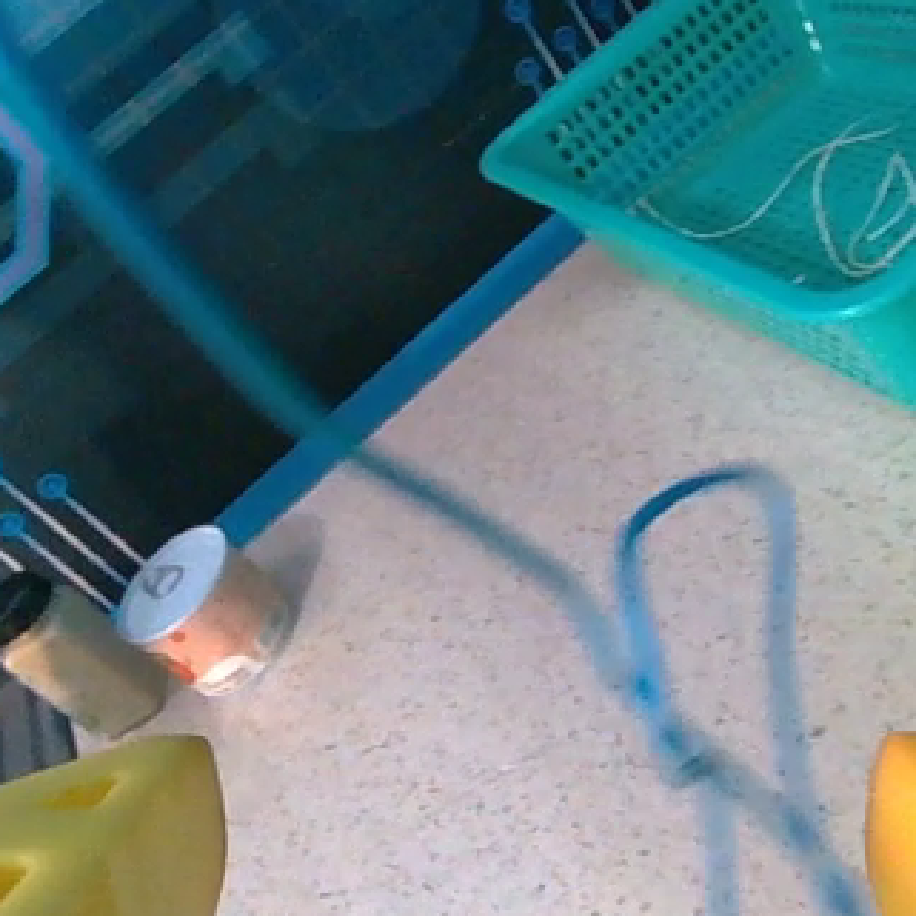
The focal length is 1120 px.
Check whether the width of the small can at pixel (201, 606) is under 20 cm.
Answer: Yes
